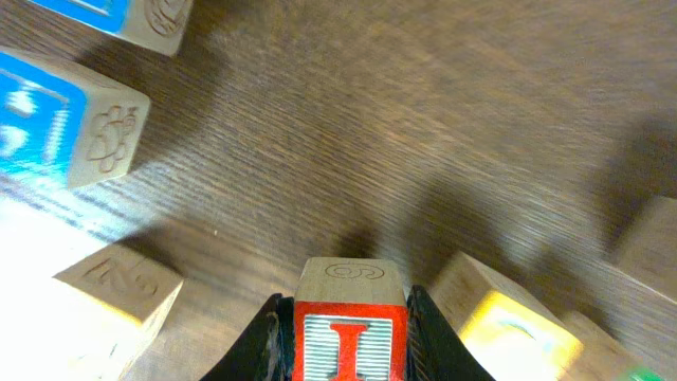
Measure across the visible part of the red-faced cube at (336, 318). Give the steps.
Physical size ≈ 2.7 cm
Endpoints: (294, 318), (406, 320)
Apparent size = √((406 − 294)² + (320 − 318)²) = 112 px
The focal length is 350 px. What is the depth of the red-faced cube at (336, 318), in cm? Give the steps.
Depth = focal length × physical size ÷ apparent size = 350 × 2.7 ÷ 112 = 8.4 cm
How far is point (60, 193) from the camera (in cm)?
12.3
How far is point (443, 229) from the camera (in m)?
0.123
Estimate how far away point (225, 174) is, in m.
0.121
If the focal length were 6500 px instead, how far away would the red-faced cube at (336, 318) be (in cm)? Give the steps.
Depth = focal length × physical size ÷ apparent size = 6500 × 2.7 ÷ 112 = 156.7 cm
